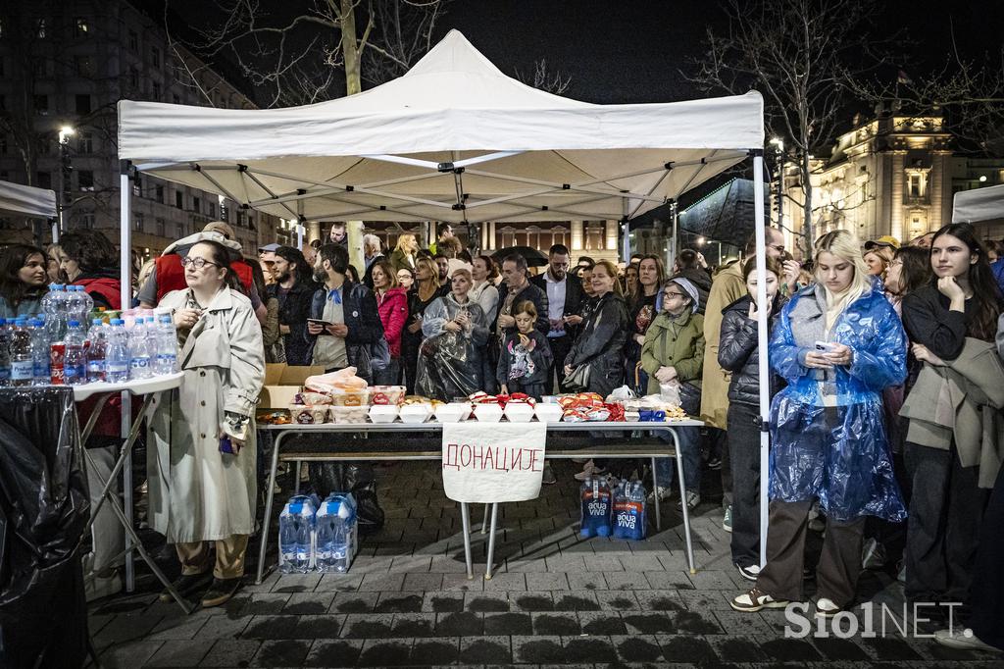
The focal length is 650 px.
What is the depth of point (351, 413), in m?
4.31
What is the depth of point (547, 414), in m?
4.29
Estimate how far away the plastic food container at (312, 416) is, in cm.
431.2
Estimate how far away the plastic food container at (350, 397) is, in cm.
442.6
